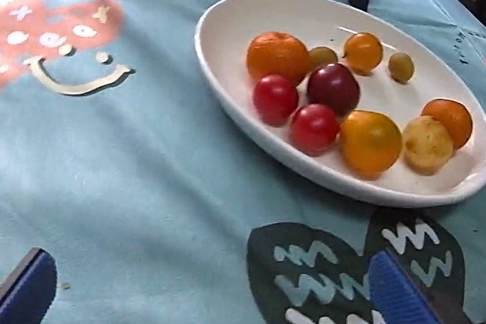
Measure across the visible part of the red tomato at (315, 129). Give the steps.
Physical size ≈ 3.0 cm
Endpoints: (294, 115), (334, 142)
Apparent size = √((334 − 294)² + (142 − 115)²) = 48 px
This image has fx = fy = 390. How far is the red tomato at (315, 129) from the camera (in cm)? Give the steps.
Depth = focal length × physical size / apparent size = 390 × 3.0 / 48 = 24.4 cm
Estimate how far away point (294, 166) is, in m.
0.21
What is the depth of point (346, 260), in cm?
19.9
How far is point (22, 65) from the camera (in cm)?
25.9
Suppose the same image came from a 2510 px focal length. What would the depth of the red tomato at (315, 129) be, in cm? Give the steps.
Depth = focal length × physical size / apparent size = 2510 × 3.0 / 48 = 156.9 cm
